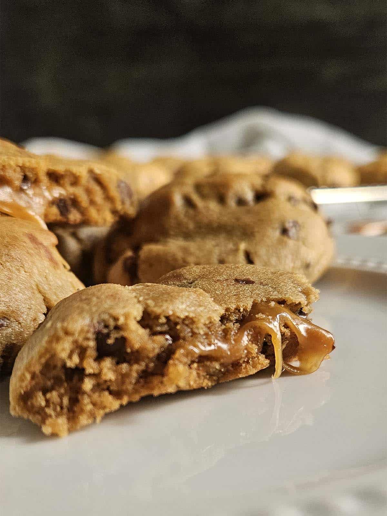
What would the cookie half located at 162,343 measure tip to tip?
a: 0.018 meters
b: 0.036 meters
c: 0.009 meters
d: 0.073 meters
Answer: d
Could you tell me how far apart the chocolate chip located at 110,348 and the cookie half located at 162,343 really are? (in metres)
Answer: 0.012 meters.
